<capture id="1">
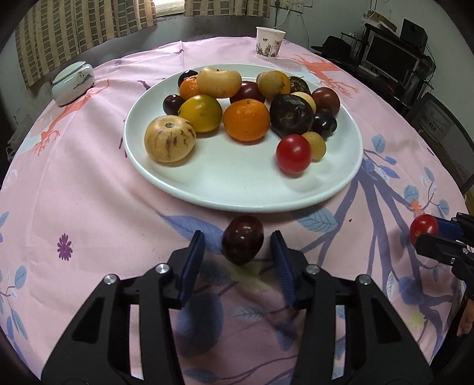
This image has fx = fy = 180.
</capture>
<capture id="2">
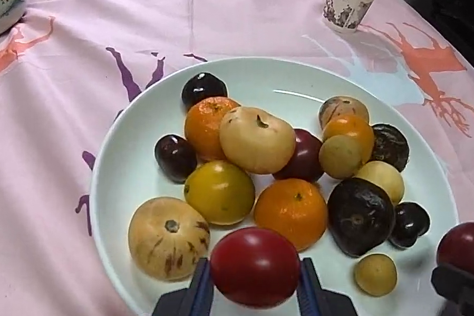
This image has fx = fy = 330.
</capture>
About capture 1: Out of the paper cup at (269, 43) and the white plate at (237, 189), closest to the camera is the white plate.
